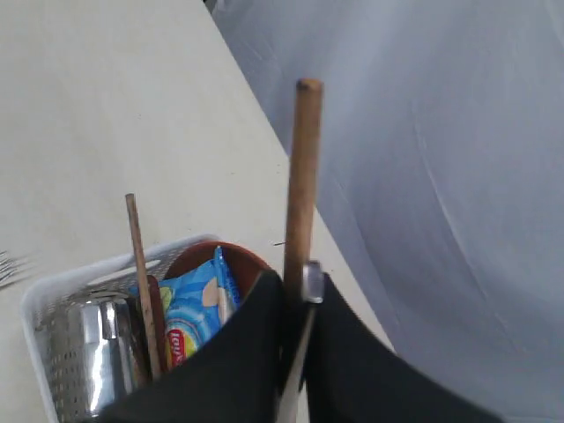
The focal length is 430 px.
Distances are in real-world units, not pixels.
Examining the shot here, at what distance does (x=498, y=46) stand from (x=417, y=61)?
0.438ft

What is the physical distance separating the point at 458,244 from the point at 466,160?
6.40 inches

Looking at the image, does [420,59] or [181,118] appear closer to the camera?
[181,118]

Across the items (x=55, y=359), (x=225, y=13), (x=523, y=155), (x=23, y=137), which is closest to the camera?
(x=55, y=359)

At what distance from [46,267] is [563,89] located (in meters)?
0.691

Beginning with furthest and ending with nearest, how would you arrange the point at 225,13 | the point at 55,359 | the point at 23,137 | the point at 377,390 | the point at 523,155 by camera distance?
the point at 225,13 > the point at 523,155 > the point at 23,137 > the point at 55,359 > the point at 377,390

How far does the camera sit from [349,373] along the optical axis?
0.226 feet

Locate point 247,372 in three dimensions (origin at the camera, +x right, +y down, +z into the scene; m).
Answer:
(-0.005, 0.028, 0.068)

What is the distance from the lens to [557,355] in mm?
742

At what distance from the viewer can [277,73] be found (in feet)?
3.287

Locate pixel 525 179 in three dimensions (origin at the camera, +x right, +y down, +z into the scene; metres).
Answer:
(0.390, -0.024, 0.700)

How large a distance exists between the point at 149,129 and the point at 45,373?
9.97 inches

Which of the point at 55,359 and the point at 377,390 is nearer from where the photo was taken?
the point at 377,390

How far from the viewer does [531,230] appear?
28.11 inches

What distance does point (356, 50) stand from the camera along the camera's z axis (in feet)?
2.754

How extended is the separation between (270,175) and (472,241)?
464 millimetres

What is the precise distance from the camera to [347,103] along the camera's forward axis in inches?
35.27

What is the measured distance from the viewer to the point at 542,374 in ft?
2.525

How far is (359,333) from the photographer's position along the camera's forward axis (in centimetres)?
8.4

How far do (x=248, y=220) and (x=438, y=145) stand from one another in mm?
462

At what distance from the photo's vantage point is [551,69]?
637 mm

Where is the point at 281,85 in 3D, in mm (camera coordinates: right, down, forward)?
(1, -252, 1007)

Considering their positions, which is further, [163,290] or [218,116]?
[218,116]
